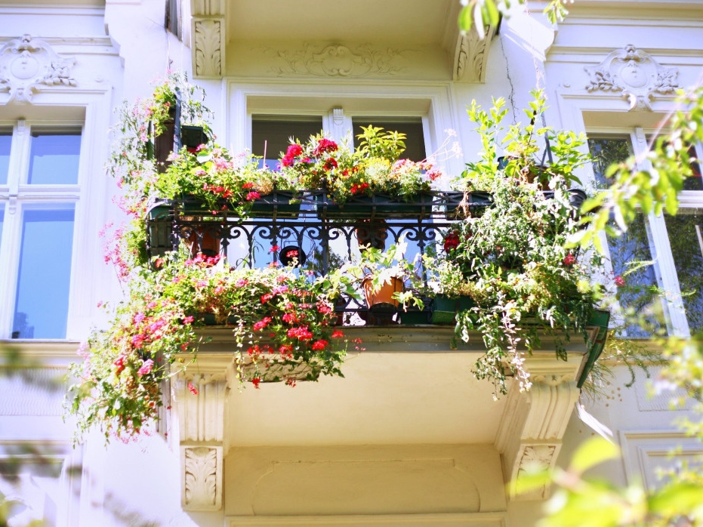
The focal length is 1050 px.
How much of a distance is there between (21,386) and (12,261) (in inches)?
42.5

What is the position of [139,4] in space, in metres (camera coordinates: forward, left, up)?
(8.25, 1.65, 2.02)

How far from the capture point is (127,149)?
6993mm

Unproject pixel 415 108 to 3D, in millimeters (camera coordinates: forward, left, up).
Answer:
(8085, -493, 1191)

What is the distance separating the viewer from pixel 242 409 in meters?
5.97

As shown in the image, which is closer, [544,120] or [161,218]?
[161,218]

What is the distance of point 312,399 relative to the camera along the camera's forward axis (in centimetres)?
594

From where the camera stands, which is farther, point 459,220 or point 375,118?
point 375,118

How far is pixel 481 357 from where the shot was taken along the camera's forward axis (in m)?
5.78

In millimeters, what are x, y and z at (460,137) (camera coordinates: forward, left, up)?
(7638, -789, 912)

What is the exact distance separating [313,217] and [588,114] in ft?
9.91

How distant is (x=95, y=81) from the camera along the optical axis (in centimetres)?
796

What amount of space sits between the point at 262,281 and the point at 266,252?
1297 mm

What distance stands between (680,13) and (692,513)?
7.04m

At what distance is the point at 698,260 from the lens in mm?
7587

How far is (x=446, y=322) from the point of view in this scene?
18.6 feet

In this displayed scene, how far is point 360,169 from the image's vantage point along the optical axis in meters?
6.11

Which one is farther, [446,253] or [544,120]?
[544,120]

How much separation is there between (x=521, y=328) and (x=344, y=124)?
291 centimetres

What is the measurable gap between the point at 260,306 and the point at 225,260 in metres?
0.58

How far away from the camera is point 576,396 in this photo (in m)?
5.78
